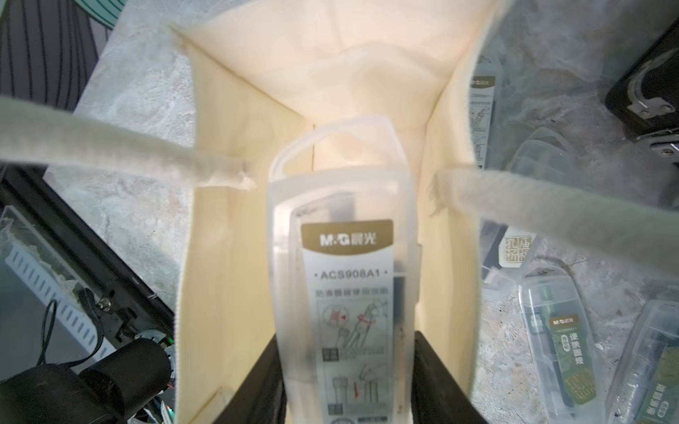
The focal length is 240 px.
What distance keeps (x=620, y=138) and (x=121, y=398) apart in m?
0.494

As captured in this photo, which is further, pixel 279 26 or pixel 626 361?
pixel 626 361

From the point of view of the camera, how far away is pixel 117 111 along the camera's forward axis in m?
0.294

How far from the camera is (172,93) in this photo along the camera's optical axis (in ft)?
0.919

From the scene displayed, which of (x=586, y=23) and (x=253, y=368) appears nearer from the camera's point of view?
(x=253, y=368)

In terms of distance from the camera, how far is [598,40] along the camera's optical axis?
200 mm

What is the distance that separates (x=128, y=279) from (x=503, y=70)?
0.468 metres

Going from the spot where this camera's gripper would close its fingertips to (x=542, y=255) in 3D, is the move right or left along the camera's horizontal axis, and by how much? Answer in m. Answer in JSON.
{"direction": "right", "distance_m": 0.178}

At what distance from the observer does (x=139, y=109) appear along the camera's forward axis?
0.289 m

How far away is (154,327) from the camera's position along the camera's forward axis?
286 mm

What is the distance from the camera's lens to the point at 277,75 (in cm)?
10.5

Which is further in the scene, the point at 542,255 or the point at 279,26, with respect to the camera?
the point at 542,255

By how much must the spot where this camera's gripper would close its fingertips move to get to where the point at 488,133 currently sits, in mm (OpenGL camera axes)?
(131, 115, -122)

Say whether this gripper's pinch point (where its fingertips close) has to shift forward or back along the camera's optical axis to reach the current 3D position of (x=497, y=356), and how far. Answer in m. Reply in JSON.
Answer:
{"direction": "forward", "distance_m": 0.131}

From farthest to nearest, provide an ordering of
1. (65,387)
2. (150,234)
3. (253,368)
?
(150,234), (65,387), (253,368)

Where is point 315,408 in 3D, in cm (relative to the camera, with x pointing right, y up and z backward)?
(-0.9, -5.7, -7.3)

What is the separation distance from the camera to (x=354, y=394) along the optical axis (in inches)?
2.78

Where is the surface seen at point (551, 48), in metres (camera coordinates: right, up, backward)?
(0.180, 0.131, -0.206)

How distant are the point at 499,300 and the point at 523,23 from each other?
23.2cm

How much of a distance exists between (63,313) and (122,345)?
9.4 cm

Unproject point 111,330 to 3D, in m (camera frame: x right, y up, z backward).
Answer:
(-0.283, -0.137, -0.289)

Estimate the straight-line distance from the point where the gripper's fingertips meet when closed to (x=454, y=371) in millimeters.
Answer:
47

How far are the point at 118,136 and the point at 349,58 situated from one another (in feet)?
0.273

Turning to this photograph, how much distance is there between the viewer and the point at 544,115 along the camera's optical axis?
0.209 meters

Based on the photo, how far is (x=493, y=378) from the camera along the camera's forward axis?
228 millimetres

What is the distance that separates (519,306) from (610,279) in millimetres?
75

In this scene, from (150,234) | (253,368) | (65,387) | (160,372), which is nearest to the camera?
(253,368)
